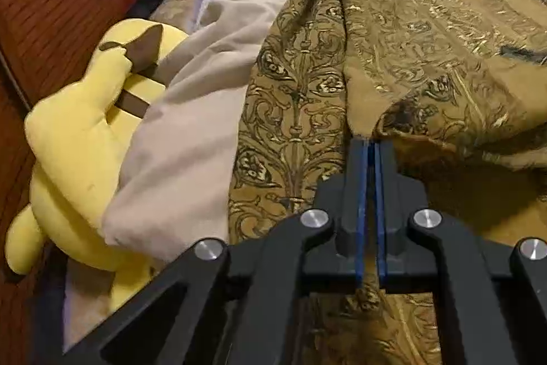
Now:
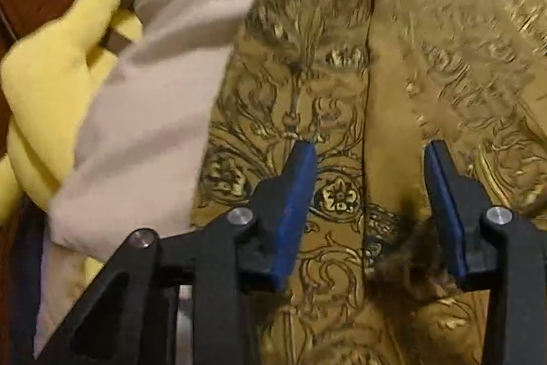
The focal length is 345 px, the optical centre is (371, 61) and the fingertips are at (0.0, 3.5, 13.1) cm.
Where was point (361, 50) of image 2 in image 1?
[341, 80]
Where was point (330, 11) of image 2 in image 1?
[317, 54]
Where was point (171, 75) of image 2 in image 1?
[200, 109]
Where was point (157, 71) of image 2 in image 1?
[188, 107]
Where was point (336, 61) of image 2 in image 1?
[324, 90]
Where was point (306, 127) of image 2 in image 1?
[307, 134]
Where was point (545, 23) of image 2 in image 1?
[494, 45]
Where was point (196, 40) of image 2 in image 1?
[218, 82]
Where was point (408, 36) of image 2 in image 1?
[374, 62]
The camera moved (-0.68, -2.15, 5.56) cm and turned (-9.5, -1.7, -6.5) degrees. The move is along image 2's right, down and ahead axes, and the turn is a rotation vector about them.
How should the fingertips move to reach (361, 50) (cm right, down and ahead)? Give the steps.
Same point in image 1: (341, 80)
Lens distortion: small
Corrected for the turn = (341, 80) rotated by (9.5, 1.7, 6.5) degrees = (352, 20)
Shift in y = 20 - 50 = -30 px
Pixels from centre = 20 - 61 = -41 px
Depth = (focal length × move down - pixels from centre × move ahead) / shift = (345 × (-2.15) - (-41) × 5.56) / (-30) = (-741.75 - (-227.96)) / (-30) = -513.79 / (-30) = 17.1 cm
Right of the camera = (x - centre x) × depth / focal length = (361 - 371) × 17.1 / 345 = -0.5 cm
Down from the camera = (y - centre y) × depth / focal length = (50 - 61) × 17.1 / 345 = -0.5 cm
Offset = (right, down, depth) - fingertips = (-0.5, -0.5, 17.1) - (0.0, 3.5, 13.1) = (-0.5, -4.0, 4.0) cm
Would the fingertips close on that exact spot? no
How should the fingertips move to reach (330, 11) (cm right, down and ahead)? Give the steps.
Same point in image 1: (317, 54)
Lens distortion: small
Corrected for the turn = (317, 54) rotated by (9.5, 1.7, 6.5) degrees = (331, -9)
Shift in y = -9 - 11 = -20 px
Pixels from centre = -9 - 61 = -70 px
Depth = (focal length × move down - pixels from centre × move ahead) / shift = (345 × (-2.15) - (-70) × 5.56) / (-20) = (-741.75 - (-389.2)) / (-20) = -352.55 / (-20) = 17.6 cm
Right of the camera = (x - centre x) × depth / focal length = (330 - 371) × 17.6 / 345 = -2.1 cm
Down from the camera = (y - centre y) × depth / focal length = (11 - 61) × 17.6 / 345 = -2.6 cm
Offset = (right, down, depth) - fingertips = (-2.1, -2.6, 17.6) - (0.0, 3.5, 13.1) = (-2.1, -6.1, 4.5) cm
Would the fingertips close on that exact spot? no
